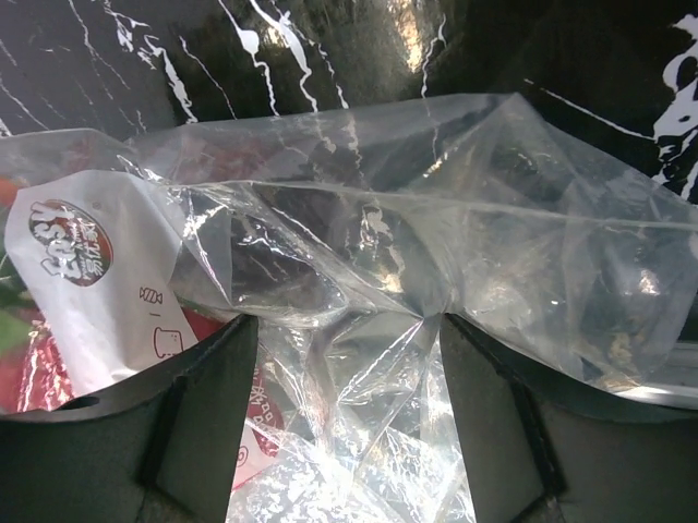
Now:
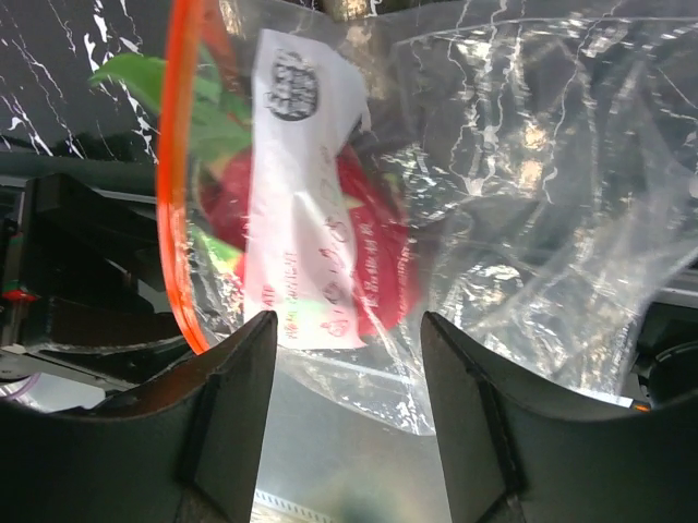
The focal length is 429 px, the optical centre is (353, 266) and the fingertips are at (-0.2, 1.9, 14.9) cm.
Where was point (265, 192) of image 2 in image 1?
[87, 369]
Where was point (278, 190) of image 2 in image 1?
[98, 368]
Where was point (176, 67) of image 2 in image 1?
out of view
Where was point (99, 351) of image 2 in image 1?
out of view
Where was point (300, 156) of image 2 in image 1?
[107, 328]
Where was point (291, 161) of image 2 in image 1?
[100, 336]
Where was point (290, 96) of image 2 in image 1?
[75, 254]
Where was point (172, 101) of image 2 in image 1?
out of view
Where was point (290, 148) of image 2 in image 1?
[94, 320]
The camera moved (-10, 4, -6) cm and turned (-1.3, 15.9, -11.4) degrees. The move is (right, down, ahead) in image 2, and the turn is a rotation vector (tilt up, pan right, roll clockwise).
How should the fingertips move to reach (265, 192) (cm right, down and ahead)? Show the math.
In image 1: (87, 369)
Lens distortion: small
Corrected for the turn = (87, 369) rotated by (1.3, -15.9, 11.4) degrees = (-137, 302)
Disparity in x = -137 - 265 = -402 px
Pixels from centre = -137 - 353 = -490 px
Depth = (focal length * move right - pixels from centre * move ahead) / disparity = (429 * (-10) - (-490) * (-6)) / (-402) = (-4290 - 2940) / (-402) = -7230 / (-402) = 18.0 cm
Right of the camera = (x - centre x) * depth / focal length = (265 - 353) * 18.0 / 429 = -3.7 cm
Down from the camera = (y - centre y) * depth / focal length = (192 - 266) * 18.0 / 429 = -3.1 cm
From the fingertips = (right, down, depth) - fingertips = (-3.7, -3.1, 18.0) - (-0.2, 1.9, 14.9) = (-3.5, -5.0, 3.1) cm
Between the fingers? no
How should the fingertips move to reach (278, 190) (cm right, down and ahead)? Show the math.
In image 1: (98, 368)
Lens distortion: small
Corrected for the turn = (98, 368) rotated by (1.3, -15.9, 11.4) degrees = (-119, 303)
Disparity in x = -119 - 278 = -397 px
Pixels from centre = -119 - 353 = -472 px
Depth = (focal length * move right - pixels from centre * move ahead) / disparity = (429 * (-10) - (-472) * (-6)) / (-397) = (-4290 - 2832) / (-397) = -7122 / (-397) = 17.9 cm
Right of the camera = (x - centre x) * depth / focal length = (278 - 353) * 17.9 / 429 = -3.1 cm
Down from the camera = (y - centre y) * depth / focal length = (190 - 266) * 17.9 / 429 = -3.2 cm
From the fingertips = (right, down, depth) - fingertips = (-3.1, -3.2, 17.9) - (-0.2, 1.9, 14.9) = (-2.9, -5.1, 3.0) cm
Between the fingers? no
